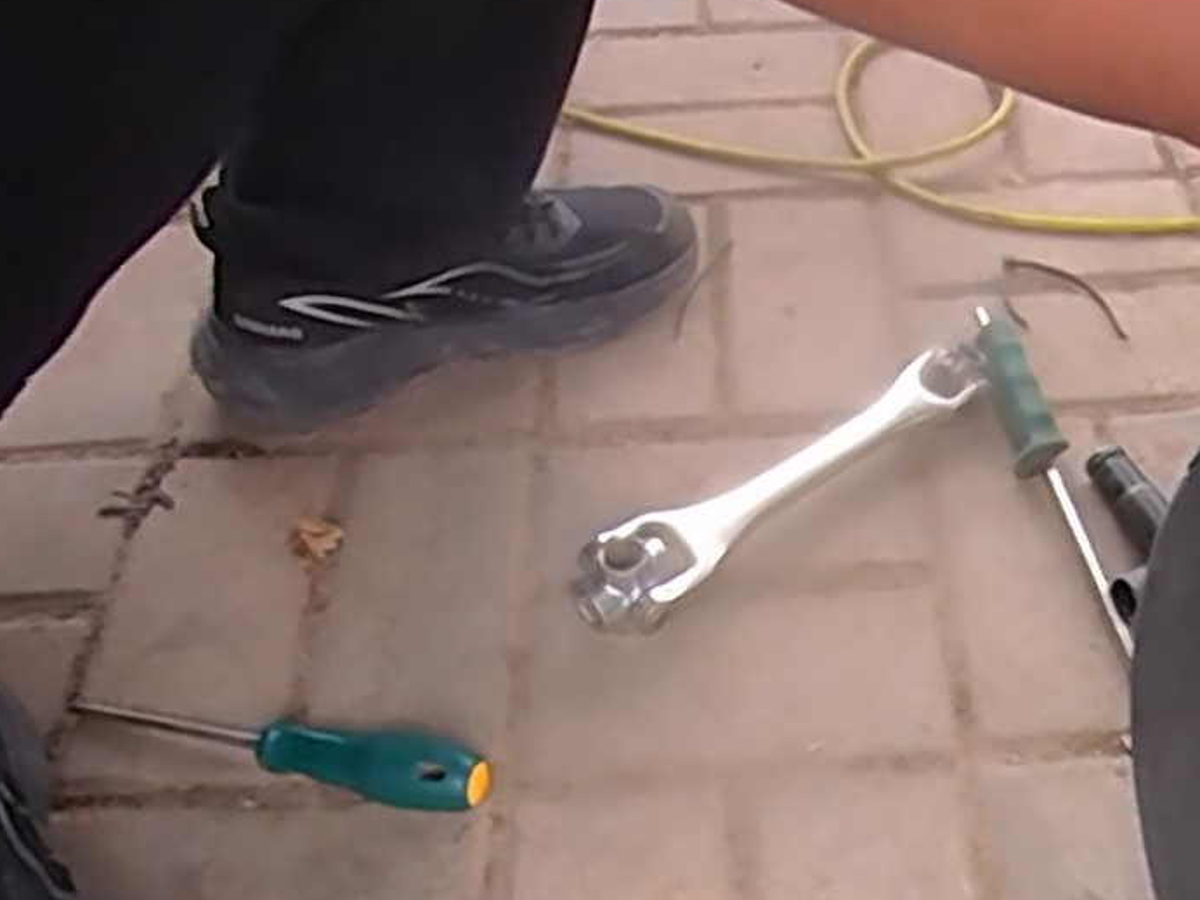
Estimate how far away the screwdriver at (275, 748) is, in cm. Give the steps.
Edge pixels: (70, 711), (490, 782)
Real span across the view ≈ 18.0 cm
Span in the image = sqrt((490 - 70)^2 + (782 - 711)^2) = 426 px
Focal length ≈ 1210 px
Distance = focal length * real span / span in the image = 1210 * 18.0 / 426 = 51.1 cm
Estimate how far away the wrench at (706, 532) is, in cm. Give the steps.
Edge pixels: (581, 617), (963, 344)
Real span across the view ≈ 23.0 cm
Span in the image = sqrt((963 - 581)^2 + (617 - 344)^2) = 470 px
Distance = focal length * real span / span in the image = 1210 * 23.0 / 470 = 59.2 cm
